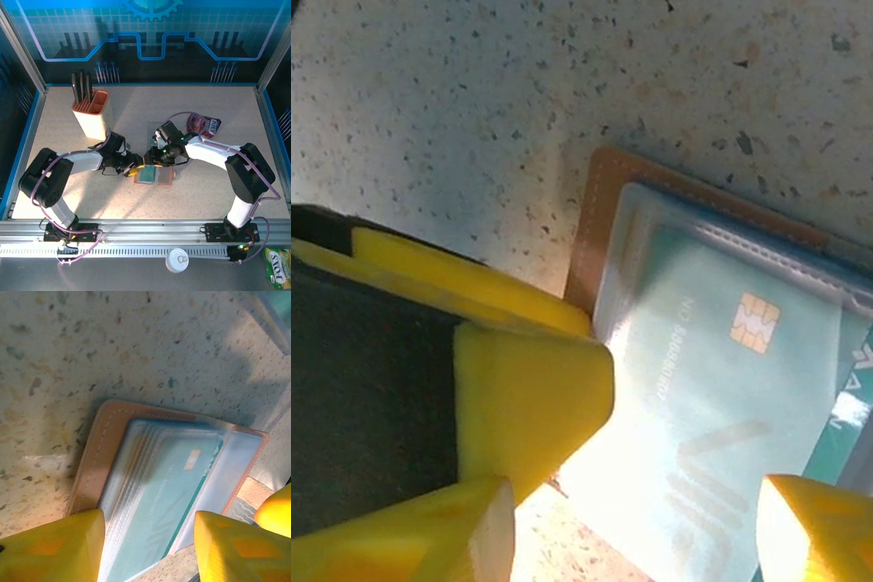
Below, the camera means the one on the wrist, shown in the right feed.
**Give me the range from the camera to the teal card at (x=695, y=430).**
13.6 centimetres

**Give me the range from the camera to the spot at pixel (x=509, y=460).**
9.7 centimetres

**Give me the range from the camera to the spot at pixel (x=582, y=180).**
15.8 centimetres

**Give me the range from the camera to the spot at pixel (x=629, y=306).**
14.0 centimetres

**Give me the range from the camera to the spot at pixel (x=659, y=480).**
14.7 centimetres

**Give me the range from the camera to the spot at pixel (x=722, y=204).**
13.2 centimetres

